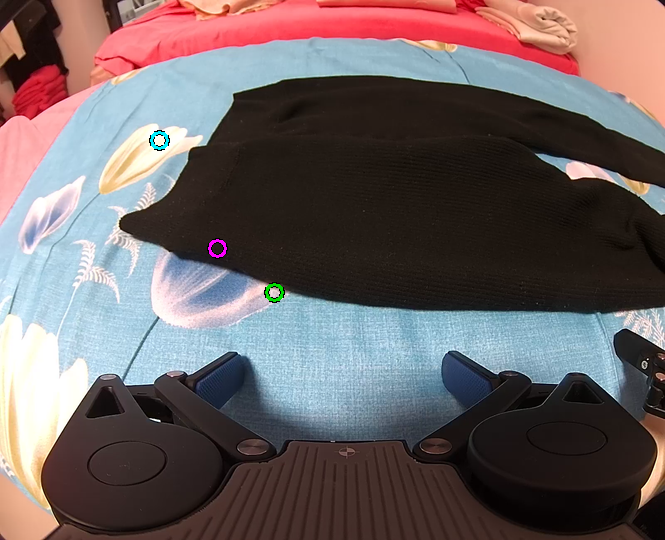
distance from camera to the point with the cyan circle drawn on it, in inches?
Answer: Close to 10.9 inches.
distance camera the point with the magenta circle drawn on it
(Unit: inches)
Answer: I'd say 6.5 inches.
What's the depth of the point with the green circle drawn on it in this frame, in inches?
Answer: It's about 6.4 inches away.
